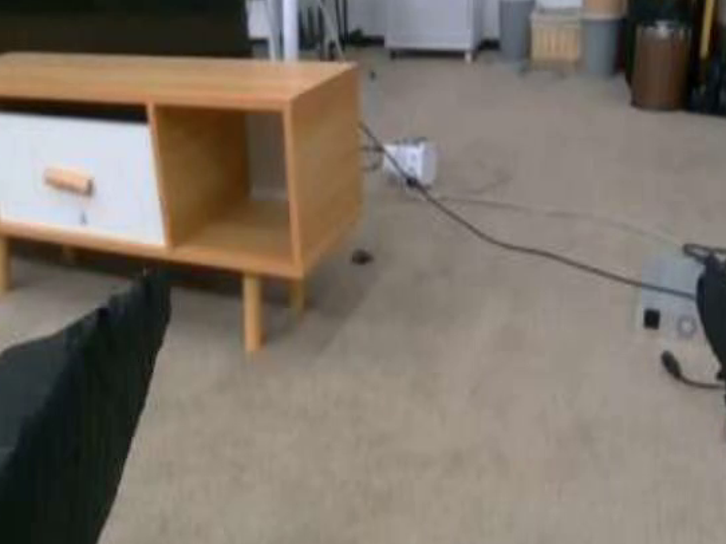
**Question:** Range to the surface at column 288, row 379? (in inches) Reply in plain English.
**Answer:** The surface at column 288, row 379 lies at roughly 49.2 in from the camera.

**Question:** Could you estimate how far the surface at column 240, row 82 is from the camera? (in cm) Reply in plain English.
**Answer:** The surface at column 240, row 82 sits 130.6 cm from the camera.

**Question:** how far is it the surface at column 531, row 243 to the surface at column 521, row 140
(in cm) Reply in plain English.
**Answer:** The surface at column 521, row 140 lies at a distance from the surface at column 531, row 243 of about 85.2 cm.

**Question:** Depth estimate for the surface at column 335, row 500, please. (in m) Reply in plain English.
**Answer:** The surface at column 335, row 500 has a depth from the camera of 0.980 m.

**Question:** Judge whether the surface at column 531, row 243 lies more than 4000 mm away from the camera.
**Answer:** Nope

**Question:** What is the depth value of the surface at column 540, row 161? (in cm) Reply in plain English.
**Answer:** Looking through the camera, the surface at column 540, row 161 is about 226.3 cm away.

